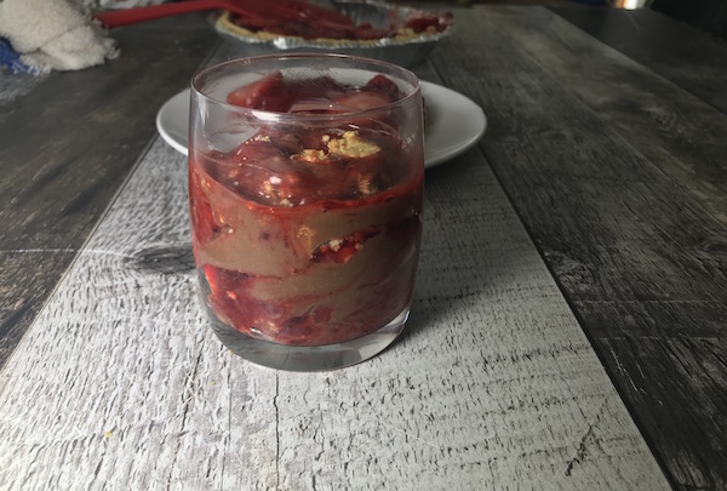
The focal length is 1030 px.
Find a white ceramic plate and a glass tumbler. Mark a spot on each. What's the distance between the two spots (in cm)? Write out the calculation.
White ceramic plate: at (438, 132), depth ≈ 54.7 cm
Glass tumbler: at (305, 206), depth ≈ 33.9 cm
Offset in the image plane ≈ 7.5 cm
Depth offset = 54.7 - 33.9 = 20.8 cm
Straight-line distance = √(offset in the image plane² + depth offset²) = √(7.5² + 20.8²) = 22.1 cm
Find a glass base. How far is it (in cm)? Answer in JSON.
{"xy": [309, 352], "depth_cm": 36.4}
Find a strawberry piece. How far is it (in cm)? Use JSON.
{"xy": [264, 95], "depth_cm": 39.0}
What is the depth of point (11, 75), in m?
0.70
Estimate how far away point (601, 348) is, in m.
0.39
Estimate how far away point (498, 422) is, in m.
0.35
